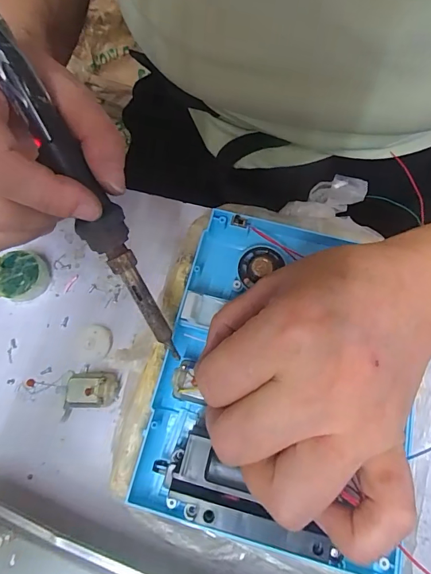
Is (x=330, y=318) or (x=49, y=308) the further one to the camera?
(x=49, y=308)

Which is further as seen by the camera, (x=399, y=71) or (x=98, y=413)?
(x=98, y=413)

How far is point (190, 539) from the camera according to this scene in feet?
0.704

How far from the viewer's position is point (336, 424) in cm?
14.7

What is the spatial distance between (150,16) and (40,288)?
0.189 meters

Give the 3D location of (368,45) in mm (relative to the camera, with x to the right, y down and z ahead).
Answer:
(76, -120, 177)

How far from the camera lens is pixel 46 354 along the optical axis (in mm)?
266

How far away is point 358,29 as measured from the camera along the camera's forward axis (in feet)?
0.561

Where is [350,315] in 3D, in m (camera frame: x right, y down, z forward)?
(0.053, 0.010, 0.152)

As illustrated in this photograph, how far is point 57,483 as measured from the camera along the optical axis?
24.8cm

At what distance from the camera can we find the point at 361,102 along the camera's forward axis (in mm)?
211

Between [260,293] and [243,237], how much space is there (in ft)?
0.194

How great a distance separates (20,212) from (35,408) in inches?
5.60

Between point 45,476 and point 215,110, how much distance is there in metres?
0.295

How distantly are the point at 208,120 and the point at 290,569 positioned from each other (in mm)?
324

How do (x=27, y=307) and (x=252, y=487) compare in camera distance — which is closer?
(x=252, y=487)

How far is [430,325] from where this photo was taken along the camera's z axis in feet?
0.564

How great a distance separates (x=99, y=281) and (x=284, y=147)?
187 millimetres

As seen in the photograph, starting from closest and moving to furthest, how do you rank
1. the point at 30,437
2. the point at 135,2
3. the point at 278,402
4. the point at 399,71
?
1. the point at 278,402
2. the point at 399,71
3. the point at 135,2
4. the point at 30,437

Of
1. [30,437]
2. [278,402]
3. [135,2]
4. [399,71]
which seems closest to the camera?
[278,402]

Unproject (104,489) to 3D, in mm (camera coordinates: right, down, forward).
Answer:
(-64, 116, 249)

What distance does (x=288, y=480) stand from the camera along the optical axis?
0.149 meters

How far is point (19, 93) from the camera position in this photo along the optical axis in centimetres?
16.2
